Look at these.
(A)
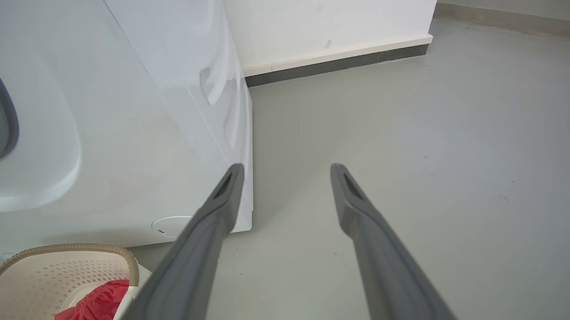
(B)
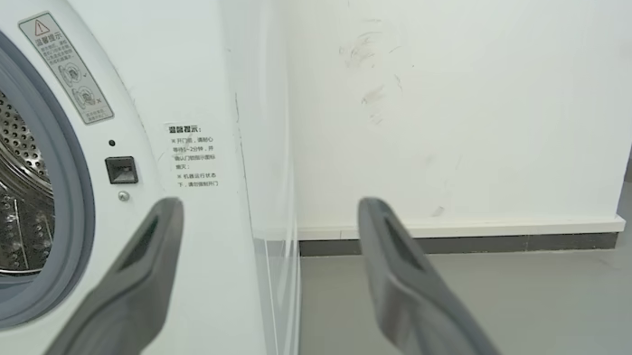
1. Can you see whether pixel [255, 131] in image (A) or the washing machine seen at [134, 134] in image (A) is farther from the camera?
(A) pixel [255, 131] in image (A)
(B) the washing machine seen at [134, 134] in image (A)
(A) pixel [255, 131] in image (A)
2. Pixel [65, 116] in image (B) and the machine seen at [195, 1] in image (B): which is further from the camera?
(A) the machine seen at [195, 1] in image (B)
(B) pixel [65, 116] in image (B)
(B) pixel [65, 116] in image (B)
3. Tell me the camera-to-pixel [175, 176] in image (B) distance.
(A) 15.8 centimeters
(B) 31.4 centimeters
(B) 31.4 centimeters
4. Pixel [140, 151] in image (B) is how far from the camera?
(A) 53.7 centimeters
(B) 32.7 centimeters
(B) 32.7 centimeters
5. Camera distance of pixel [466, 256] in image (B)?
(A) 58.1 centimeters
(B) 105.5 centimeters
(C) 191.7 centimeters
(B) 105.5 centimeters
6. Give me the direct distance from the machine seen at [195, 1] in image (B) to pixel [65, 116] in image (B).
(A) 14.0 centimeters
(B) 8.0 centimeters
(A) 14.0 centimeters
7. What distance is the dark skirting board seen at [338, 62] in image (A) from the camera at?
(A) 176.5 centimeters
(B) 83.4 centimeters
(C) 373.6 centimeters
(B) 83.4 centimeters
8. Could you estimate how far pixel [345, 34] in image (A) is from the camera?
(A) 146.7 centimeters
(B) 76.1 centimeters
(B) 76.1 centimeters
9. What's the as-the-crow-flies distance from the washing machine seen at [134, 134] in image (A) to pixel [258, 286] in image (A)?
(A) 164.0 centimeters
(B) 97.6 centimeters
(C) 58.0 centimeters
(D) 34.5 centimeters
(D) 34.5 centimeters
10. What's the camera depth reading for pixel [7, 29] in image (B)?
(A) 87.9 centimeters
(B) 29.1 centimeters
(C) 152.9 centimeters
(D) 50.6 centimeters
(B) 29.1 centimeters
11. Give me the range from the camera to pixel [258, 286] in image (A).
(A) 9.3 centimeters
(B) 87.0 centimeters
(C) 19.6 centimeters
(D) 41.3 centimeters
(D) 41.3 centimeters
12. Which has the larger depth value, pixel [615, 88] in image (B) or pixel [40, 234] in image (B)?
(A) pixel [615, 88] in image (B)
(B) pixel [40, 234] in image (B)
(A) pixel [615, 88] in image (B)
